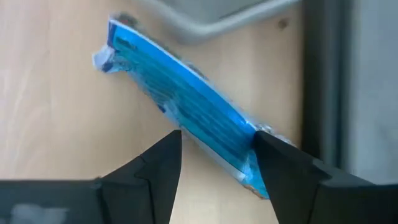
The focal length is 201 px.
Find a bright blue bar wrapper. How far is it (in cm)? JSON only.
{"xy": [181, 93], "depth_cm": 9.0}
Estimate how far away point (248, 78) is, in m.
0.124
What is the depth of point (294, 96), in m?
0.128
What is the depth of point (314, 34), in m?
0.120
